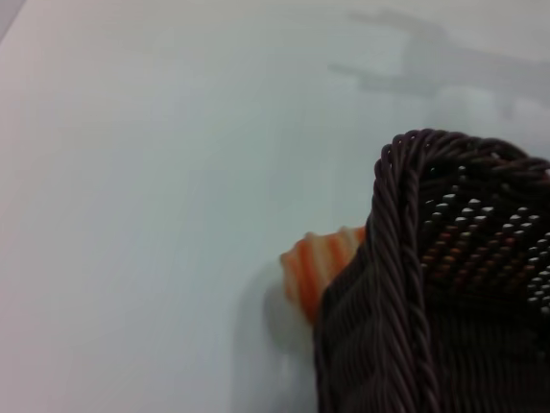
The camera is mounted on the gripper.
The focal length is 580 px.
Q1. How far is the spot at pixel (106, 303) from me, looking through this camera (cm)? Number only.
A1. 37.9

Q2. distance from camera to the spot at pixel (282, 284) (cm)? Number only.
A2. 40.5

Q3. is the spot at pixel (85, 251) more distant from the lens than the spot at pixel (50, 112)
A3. no

